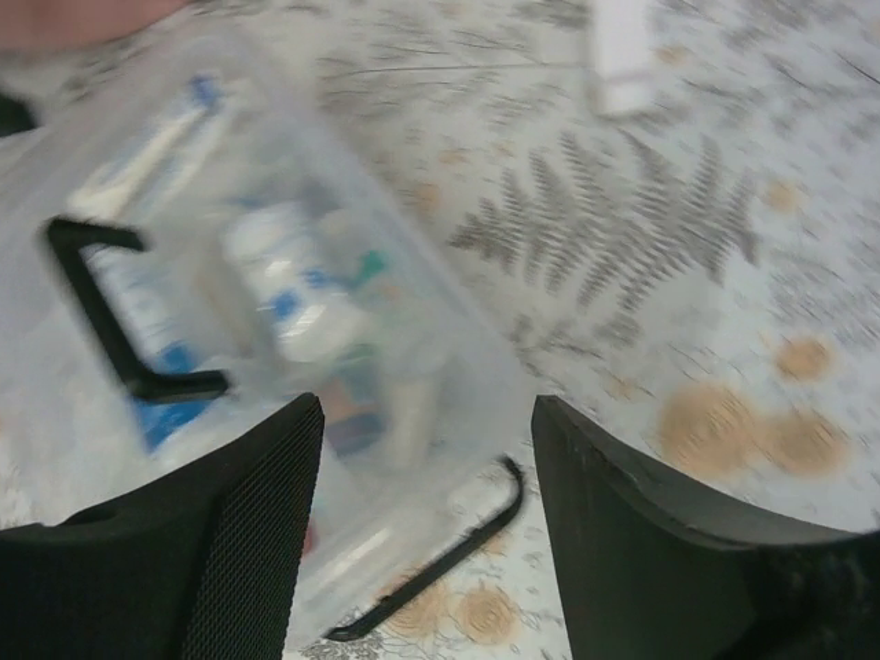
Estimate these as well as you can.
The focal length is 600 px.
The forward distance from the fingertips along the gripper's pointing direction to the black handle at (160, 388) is 21 mm.
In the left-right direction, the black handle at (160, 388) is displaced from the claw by 81 mm left.
